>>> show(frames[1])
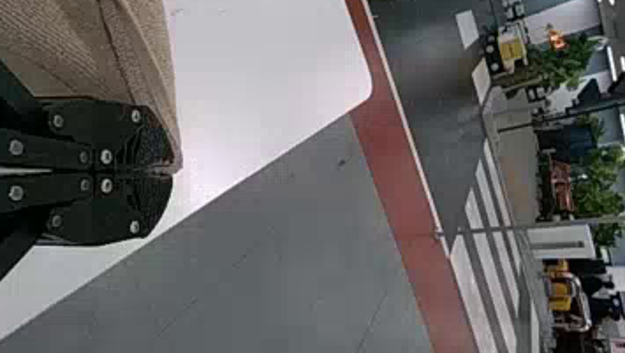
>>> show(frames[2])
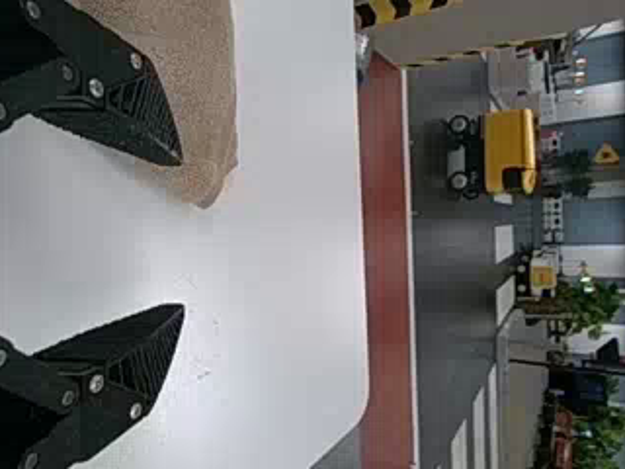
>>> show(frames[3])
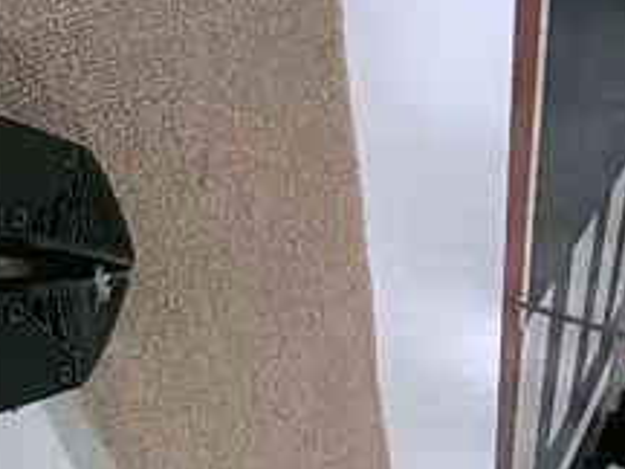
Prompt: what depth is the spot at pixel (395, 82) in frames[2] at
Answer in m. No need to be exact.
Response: About 2.9 meters

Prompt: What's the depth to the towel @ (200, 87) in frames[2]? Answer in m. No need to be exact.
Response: About 0.3 meters

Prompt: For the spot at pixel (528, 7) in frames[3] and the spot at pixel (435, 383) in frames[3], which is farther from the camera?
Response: The spot at pixel (528, 7) in frames[3]

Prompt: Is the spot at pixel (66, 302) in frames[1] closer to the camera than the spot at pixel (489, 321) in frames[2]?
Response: Yes

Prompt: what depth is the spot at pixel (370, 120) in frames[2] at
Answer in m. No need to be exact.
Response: About 2.6 meters

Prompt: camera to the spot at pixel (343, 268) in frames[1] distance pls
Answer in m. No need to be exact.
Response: About 2.0 meters

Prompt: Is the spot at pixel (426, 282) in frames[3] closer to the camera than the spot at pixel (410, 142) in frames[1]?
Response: Yes

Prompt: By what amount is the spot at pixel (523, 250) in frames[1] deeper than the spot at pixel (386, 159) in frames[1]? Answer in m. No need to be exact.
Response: About 4.0 meters

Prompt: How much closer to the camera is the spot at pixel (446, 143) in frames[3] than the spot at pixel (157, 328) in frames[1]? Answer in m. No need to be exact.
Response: 0.6 meters

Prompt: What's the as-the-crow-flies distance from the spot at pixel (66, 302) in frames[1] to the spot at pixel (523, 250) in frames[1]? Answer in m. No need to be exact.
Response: About 7.2 meters

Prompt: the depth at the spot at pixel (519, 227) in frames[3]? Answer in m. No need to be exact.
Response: About 3.3 meters

